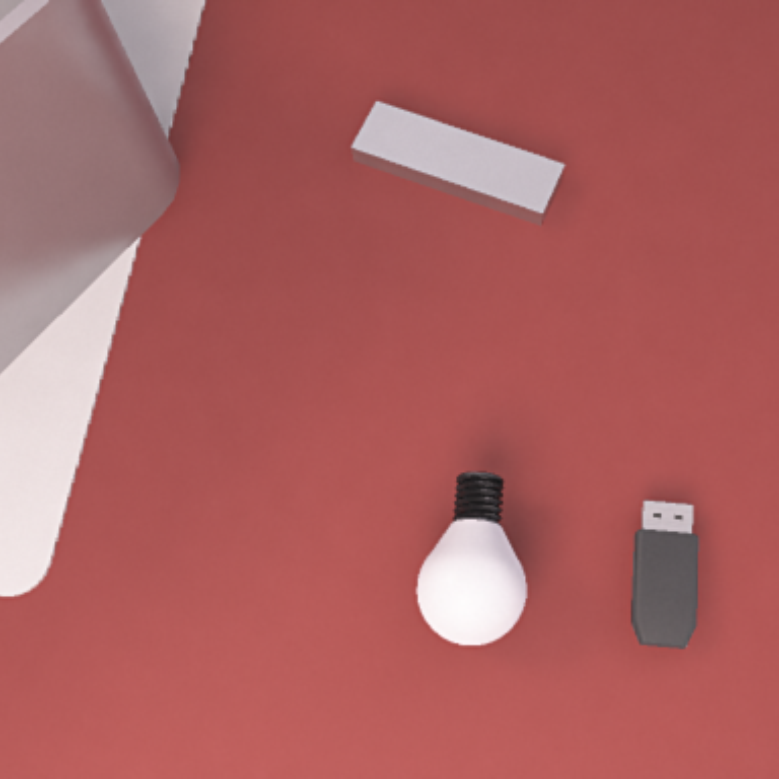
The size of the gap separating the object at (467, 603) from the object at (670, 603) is 0.031m.
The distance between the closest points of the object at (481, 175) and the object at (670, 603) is 0.099m.
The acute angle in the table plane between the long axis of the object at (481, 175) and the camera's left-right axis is 24 degrees.
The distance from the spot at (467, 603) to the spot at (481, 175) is 0.146m.
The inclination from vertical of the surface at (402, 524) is 90 degrees.
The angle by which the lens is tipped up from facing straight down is 23 degrees.
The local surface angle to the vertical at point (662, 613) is 89 degrees.
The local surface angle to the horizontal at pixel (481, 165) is 0 degrees.
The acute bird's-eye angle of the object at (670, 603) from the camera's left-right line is 82 degrees.
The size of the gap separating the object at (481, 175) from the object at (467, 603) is 0.093m.
